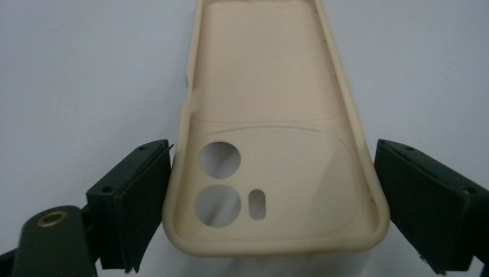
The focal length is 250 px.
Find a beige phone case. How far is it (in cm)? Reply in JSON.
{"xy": [269, 105], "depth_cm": 11.0}
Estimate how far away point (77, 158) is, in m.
0.136
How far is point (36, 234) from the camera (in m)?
0.055
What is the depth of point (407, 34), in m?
0.154
